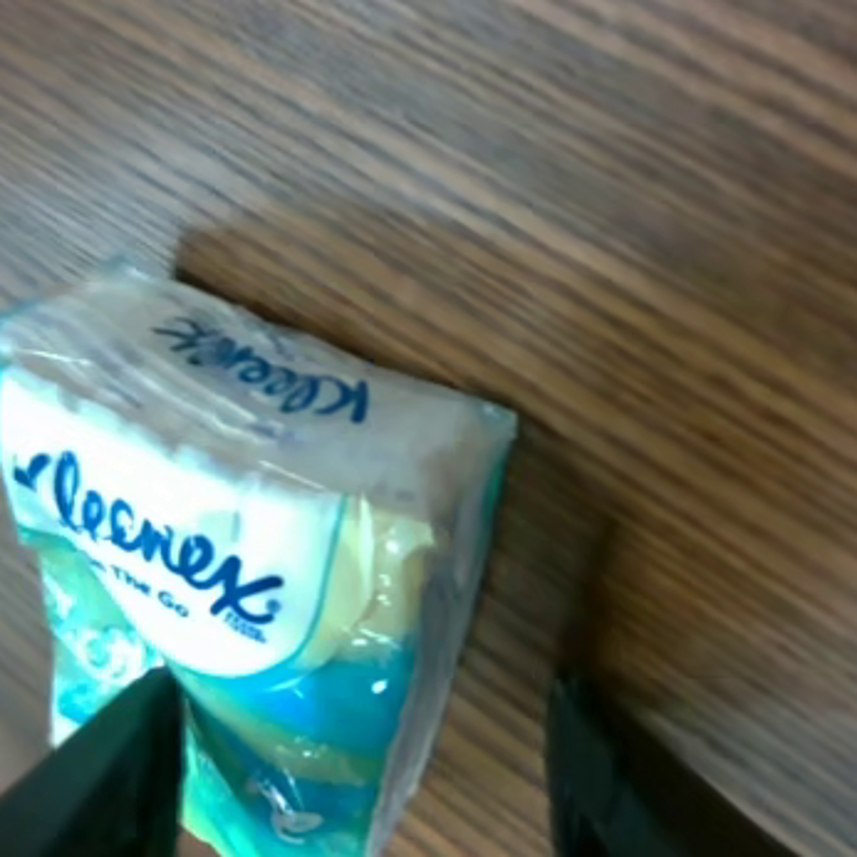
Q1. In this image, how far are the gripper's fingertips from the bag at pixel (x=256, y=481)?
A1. about 1.5 in

